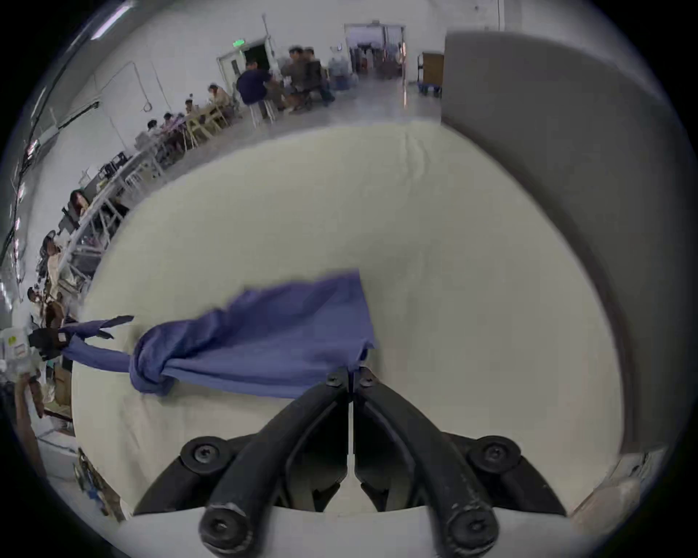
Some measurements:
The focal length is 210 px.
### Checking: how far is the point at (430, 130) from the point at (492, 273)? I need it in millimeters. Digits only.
638

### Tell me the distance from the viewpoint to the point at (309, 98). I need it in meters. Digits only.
2.689

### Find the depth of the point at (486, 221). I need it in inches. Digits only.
13.9

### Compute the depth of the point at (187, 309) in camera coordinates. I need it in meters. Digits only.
0.328

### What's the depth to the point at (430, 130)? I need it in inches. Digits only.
23.9

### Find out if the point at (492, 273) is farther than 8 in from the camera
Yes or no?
yes

